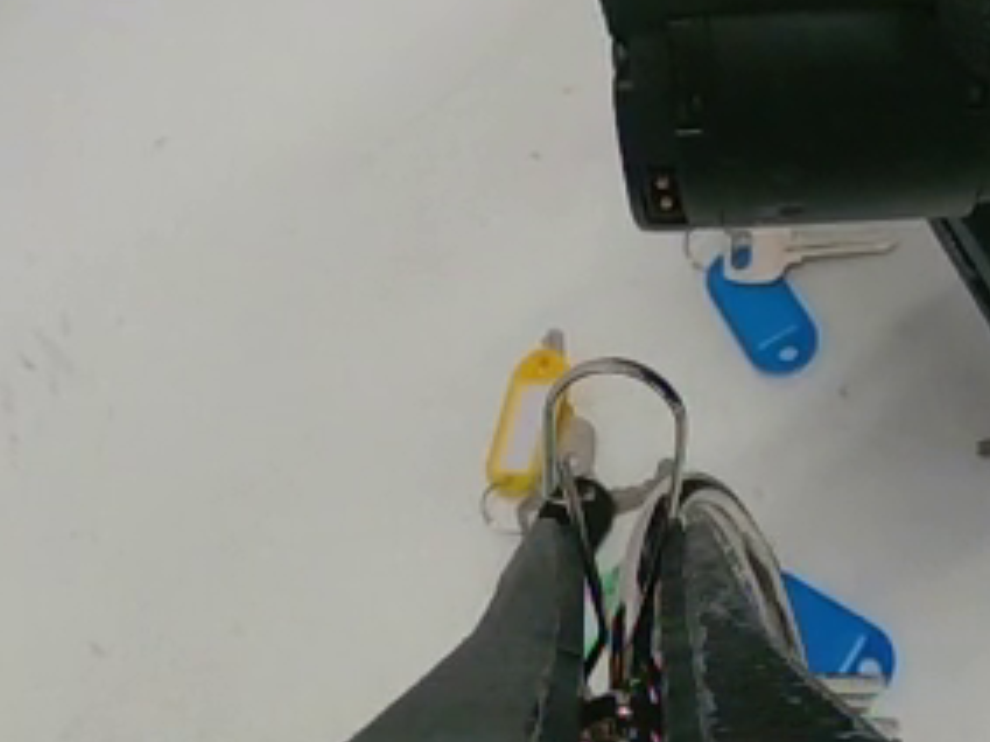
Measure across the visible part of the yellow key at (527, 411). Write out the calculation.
Actual span ≈ 5.5 cm
Edge pixels: (506, 496), (547, 333)
Apparent span = sqrt((547 - 506)^2 + (496 - 333)^2) = 168 px
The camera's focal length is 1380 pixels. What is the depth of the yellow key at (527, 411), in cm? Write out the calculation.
Distance = focal length * actual span / apparent span = 1380 * 5.5 / 168 = 45.2 cm
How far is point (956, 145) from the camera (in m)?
0.177
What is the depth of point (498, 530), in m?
0.422
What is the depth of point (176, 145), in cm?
54.0
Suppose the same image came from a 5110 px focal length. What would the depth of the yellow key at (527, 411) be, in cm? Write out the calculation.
Distance = focal length * actual span / apparent span = 5110 * 5.5 / 168 = 167.3 cm
